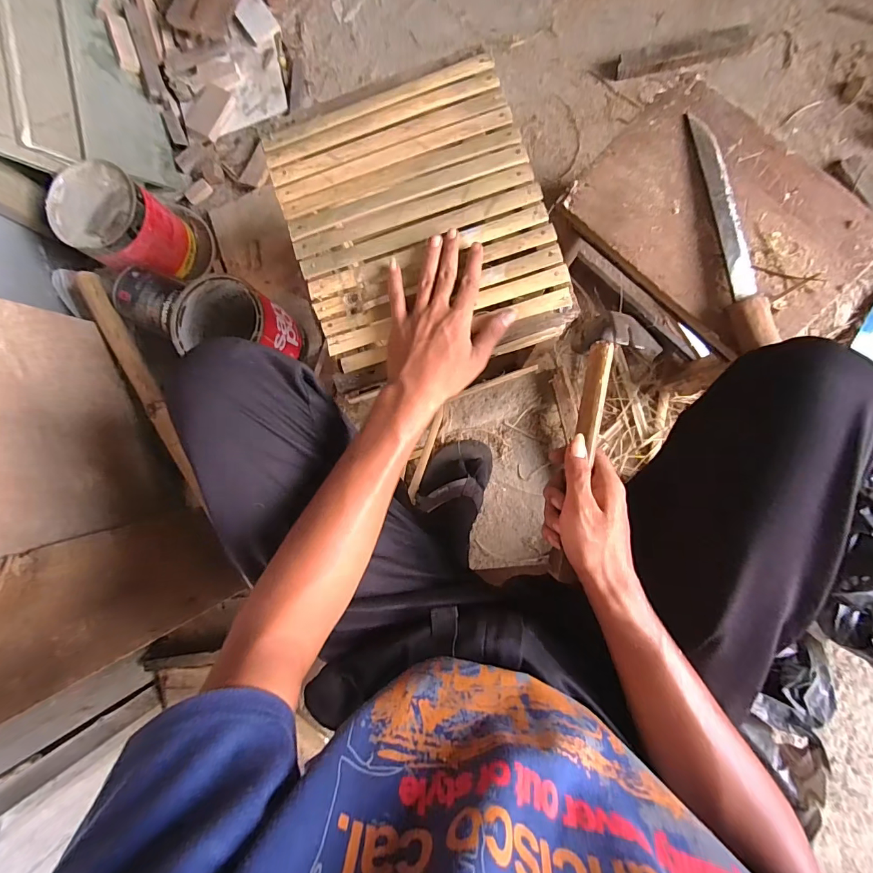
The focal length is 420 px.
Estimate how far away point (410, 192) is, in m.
0.429
